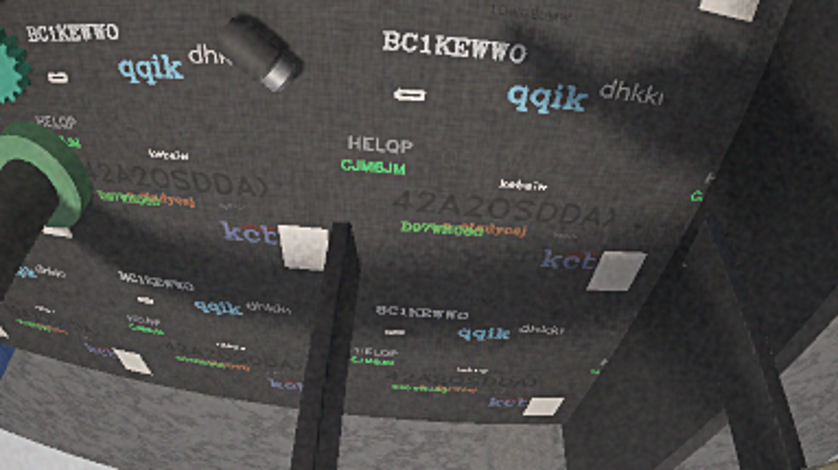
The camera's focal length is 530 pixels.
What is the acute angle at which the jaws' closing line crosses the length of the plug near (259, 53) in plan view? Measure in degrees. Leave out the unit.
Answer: 48
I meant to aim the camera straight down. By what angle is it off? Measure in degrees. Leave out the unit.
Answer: 46
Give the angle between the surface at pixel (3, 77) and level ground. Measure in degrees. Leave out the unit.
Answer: 3
